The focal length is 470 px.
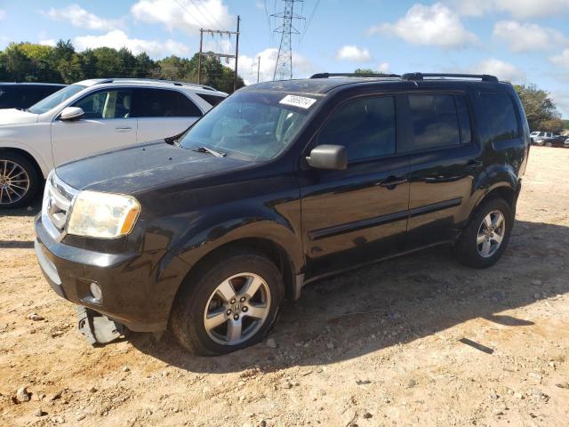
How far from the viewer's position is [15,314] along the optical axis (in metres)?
3.63

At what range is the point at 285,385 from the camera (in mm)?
2904

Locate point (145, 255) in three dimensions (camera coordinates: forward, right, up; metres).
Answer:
(2.67, -0.80, -0.24)

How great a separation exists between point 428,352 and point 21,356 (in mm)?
2775

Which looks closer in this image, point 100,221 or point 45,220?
point 100,221

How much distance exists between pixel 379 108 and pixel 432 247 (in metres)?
1.49

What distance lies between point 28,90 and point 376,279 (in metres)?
8.98

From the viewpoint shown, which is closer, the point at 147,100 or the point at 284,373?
the point at 284,373

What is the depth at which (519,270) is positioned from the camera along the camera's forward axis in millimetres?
4984

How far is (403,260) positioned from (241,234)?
273 cm

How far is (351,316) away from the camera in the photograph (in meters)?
3.82

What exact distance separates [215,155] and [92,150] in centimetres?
412

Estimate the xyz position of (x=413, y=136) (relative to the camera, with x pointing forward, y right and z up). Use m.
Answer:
(4.00, 1.11, 0.66)

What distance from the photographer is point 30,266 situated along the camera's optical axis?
456cm

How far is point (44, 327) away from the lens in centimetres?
346

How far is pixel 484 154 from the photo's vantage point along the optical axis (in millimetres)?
4559

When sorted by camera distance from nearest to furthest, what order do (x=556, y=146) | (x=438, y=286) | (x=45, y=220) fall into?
(x=45, y=220) < (x=438, y=286) < (x=556, y=146)

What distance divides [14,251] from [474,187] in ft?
15.6

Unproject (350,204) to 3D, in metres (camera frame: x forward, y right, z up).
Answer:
(3.56, 0.51, 0.07)

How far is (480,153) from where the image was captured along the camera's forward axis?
453 centimetres

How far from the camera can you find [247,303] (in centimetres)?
319

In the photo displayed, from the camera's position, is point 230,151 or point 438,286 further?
point 438,286

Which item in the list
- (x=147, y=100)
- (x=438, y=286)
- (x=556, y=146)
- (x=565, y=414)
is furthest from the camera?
(x=556, y=146)
